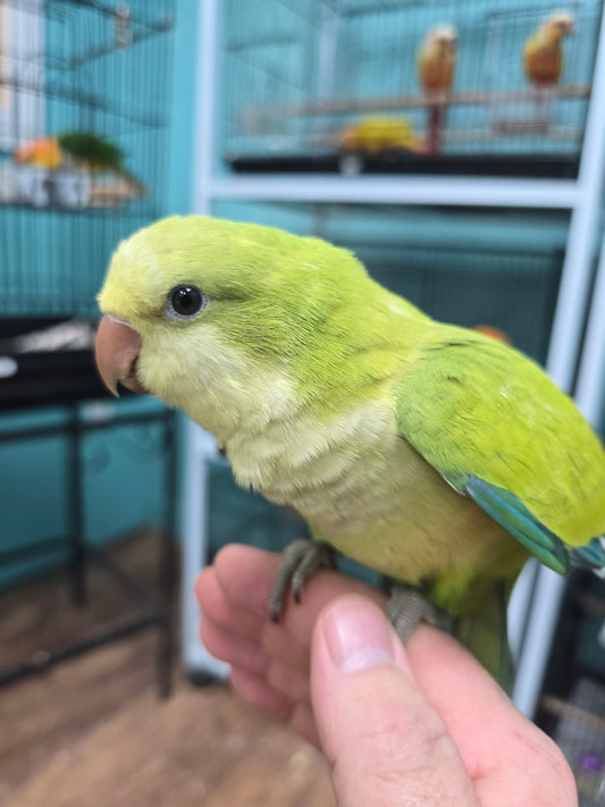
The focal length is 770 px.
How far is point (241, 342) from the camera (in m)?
0.881
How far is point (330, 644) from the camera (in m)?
0.852
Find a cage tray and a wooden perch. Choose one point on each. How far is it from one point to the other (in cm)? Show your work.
Cage tray: pixel (418, 164), depth ≈ 147.4 cm
Wooden perch: pixel (405, 101), depth ≈ 156.4 cm
Gap in the image plane ≈ 15.6 cm
Depth gap = 156.4 - 147.4 = 9.0 cm
Total distance = √(gap in the image plane² + depth gap²) = √(15.6² + 9.0²) = 18.0 cm
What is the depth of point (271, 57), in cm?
202.0
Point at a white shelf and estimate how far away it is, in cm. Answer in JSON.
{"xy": [397, 191], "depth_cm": 147.7}
